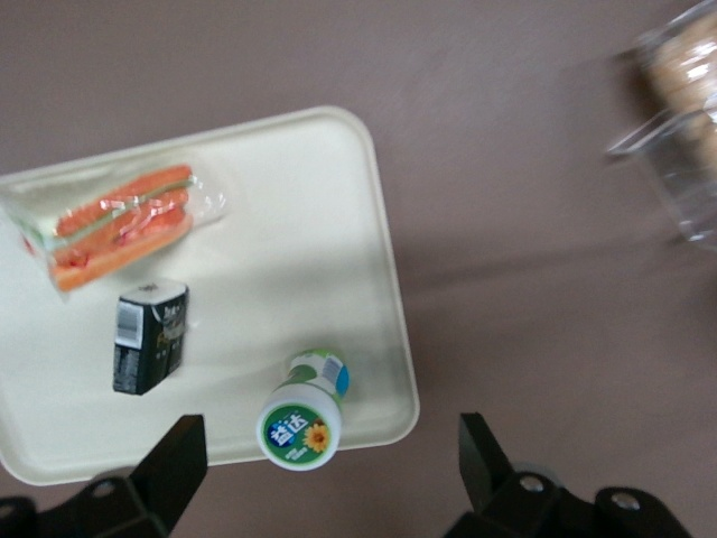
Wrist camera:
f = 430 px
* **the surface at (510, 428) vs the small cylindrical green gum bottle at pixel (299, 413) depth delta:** 8.2 cm
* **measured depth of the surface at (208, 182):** 32.7 cm
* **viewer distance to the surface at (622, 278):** 32.1 cm
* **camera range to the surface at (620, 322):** 32.9 cm
